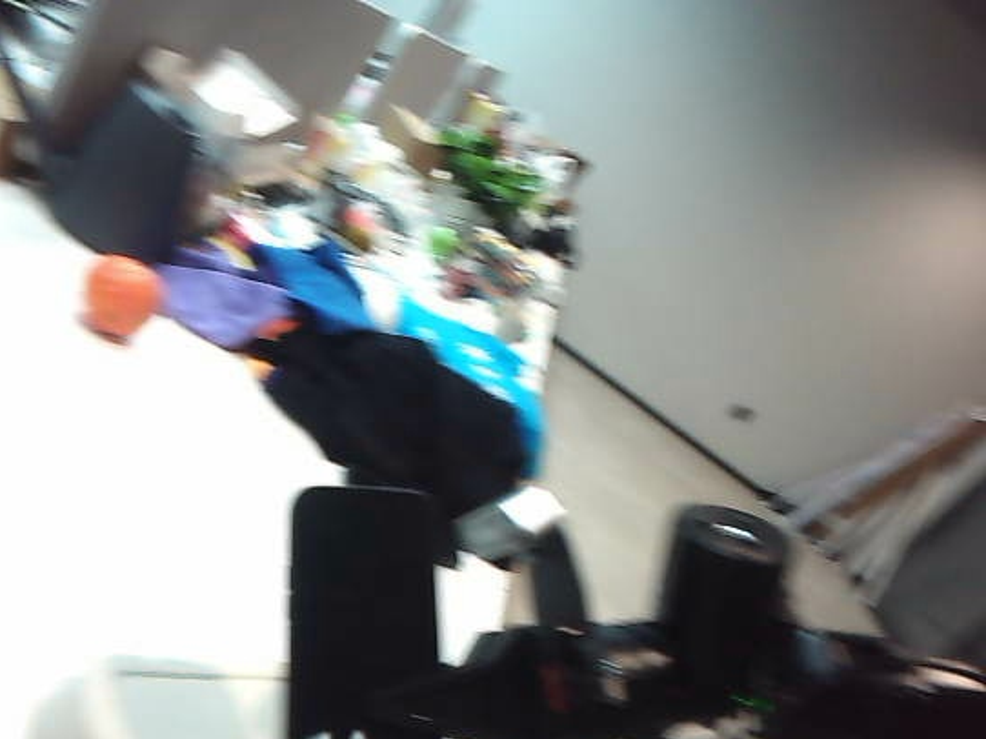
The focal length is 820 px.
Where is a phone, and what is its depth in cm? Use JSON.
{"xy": [359, 603], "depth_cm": 41.0}
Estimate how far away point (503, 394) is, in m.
1.216
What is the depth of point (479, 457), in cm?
96.9
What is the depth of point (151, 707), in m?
0.464
